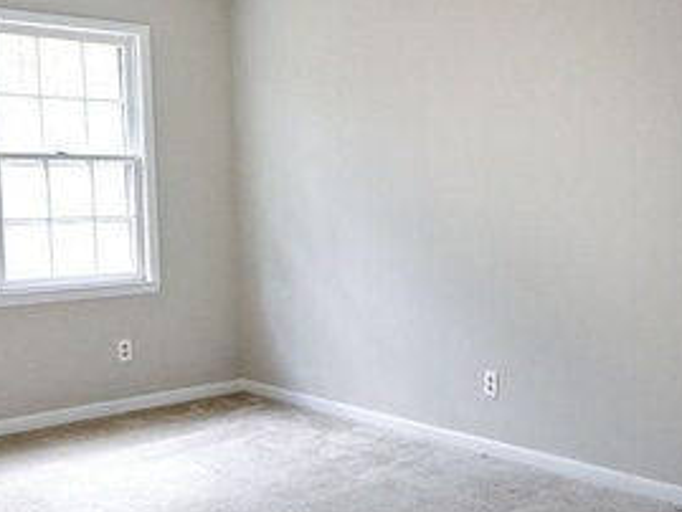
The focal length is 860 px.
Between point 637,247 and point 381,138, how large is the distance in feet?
5.67

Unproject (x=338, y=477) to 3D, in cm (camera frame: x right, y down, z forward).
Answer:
(0, 105, 408)

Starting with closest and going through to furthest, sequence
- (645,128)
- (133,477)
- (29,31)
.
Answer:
(645,128) → (133,477) → (29,31)

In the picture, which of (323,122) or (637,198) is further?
(323,122)

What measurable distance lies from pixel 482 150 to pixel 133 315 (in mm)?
2569

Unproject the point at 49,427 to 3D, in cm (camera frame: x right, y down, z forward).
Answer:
(-168, 100, 523)

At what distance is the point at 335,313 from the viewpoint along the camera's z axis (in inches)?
205

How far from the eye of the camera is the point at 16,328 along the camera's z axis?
16.9 ft

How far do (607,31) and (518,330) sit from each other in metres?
1.46

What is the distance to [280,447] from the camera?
462cm

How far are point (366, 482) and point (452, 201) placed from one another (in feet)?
4.86

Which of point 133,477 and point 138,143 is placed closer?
point 133,477

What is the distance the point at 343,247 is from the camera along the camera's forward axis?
5129 mm

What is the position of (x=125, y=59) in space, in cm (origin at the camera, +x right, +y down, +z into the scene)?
(-132, -123, 553)

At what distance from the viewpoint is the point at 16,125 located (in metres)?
5.15

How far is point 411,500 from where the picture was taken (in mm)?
3734

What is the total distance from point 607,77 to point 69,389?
3.62 m

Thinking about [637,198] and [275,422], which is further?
[275,422]

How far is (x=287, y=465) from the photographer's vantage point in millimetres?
4308

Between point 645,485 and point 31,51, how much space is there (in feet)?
13.5

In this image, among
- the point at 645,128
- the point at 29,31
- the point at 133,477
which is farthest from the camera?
the point at 29,31

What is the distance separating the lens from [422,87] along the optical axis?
14.9ft

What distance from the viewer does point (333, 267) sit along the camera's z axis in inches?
205
